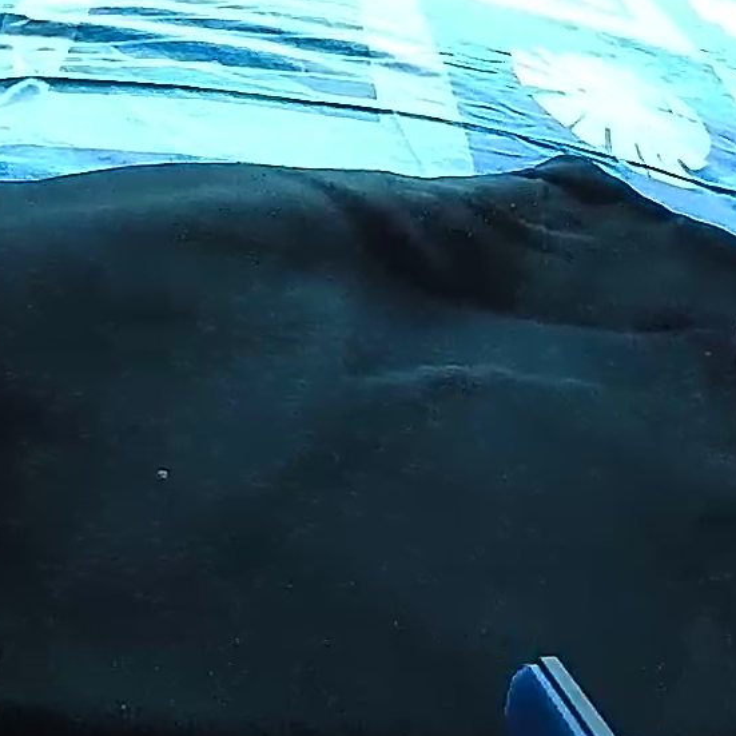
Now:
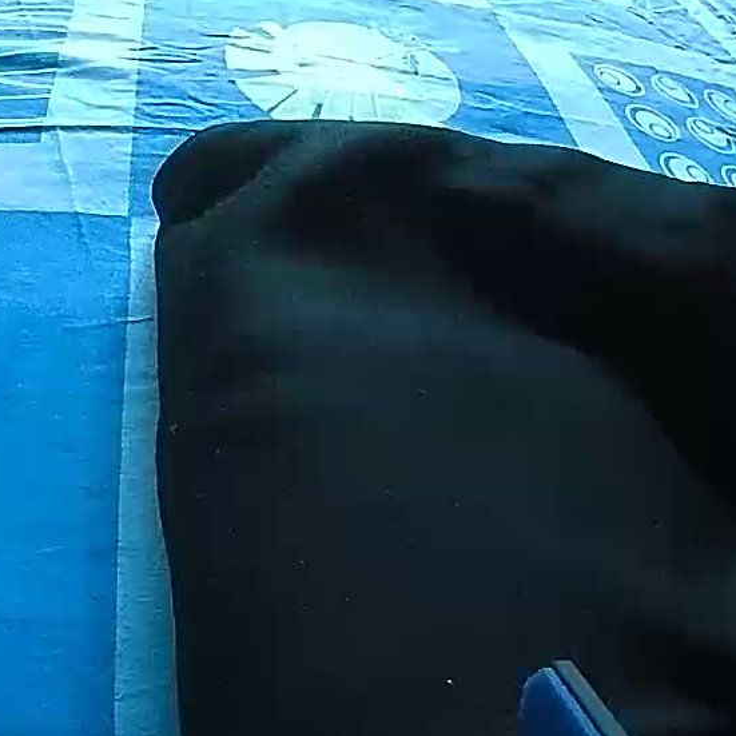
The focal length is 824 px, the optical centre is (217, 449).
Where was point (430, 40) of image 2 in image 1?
[670, 84]
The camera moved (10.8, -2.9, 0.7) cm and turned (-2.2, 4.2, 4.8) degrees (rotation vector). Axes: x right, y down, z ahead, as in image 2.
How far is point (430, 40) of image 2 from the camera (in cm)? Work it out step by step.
In image 1: (670, 84)
Lens distortion: too large to triangulate
Estimated depth: about 42.6 cm
